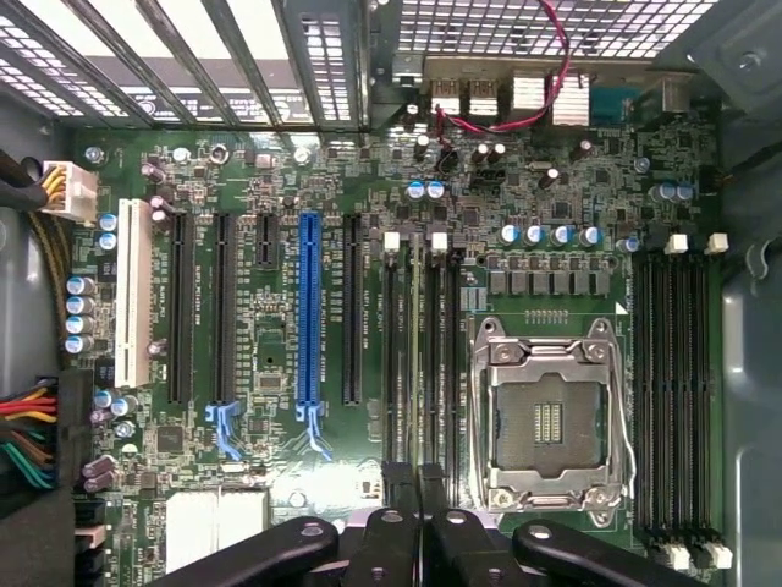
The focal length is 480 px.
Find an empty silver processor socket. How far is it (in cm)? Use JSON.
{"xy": [550, 416], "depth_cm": 23.6}
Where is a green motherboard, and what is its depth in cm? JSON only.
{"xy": [365, 173], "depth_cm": 23.9}
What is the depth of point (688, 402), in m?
0.238
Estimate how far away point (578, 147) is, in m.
0.235
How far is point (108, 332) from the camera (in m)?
0.231
